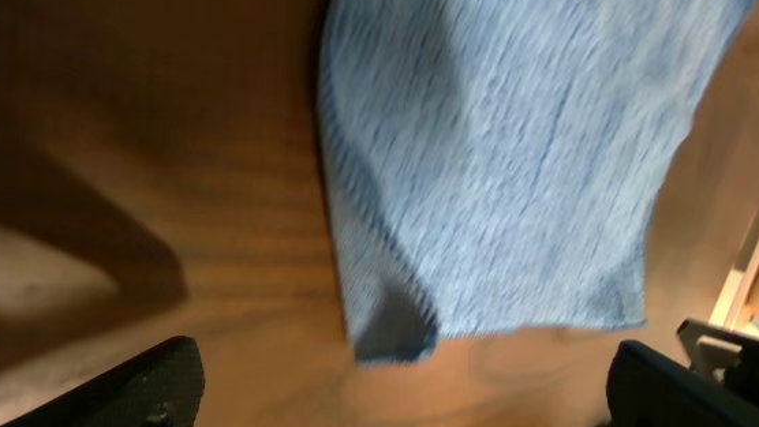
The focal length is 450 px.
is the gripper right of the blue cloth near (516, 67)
no
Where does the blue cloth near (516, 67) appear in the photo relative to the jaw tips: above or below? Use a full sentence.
In the photo, the blue cloth near (516, 67) is above the jaw tips.
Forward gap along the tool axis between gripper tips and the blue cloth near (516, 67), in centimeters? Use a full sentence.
Looking down the gripper's axis, the fingertips are behind the blue cloth near (516, 67) by 10.3 cm.
